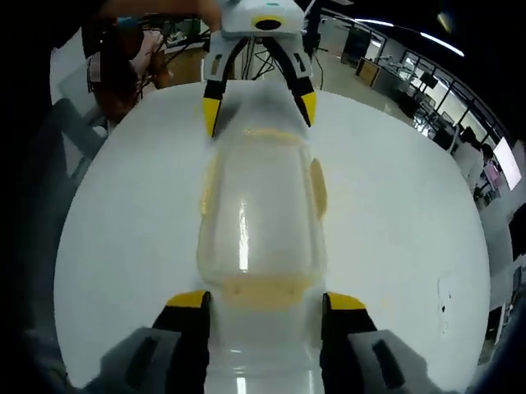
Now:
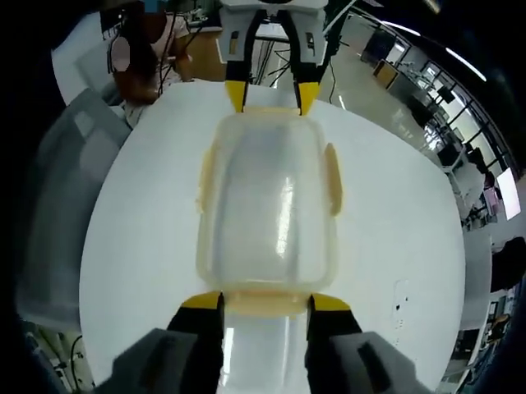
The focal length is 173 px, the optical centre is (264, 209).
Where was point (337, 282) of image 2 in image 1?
[377, 299]
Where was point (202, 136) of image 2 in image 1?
[176, 133]
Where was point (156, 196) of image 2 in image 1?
[120, 210]
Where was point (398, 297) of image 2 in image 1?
[440, 297]
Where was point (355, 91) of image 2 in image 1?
[341, 93]
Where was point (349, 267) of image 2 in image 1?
[388, 275]
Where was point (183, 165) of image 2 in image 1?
[152, 168]
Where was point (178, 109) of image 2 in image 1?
[152, 112]
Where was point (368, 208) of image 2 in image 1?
[393, 197]
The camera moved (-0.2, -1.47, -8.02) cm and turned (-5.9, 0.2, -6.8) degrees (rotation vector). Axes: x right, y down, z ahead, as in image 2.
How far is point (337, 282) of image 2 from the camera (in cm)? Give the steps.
Same point in image 1: (377, 299)
Lens distortion: too large to triangulate
Estimated depth ≈ 22.5 cm
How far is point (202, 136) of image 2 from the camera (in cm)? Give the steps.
Same point in image 1: (176, 133)
Lens distortion: too large to triangulate
Estimated depth ≈ 28.2 cm
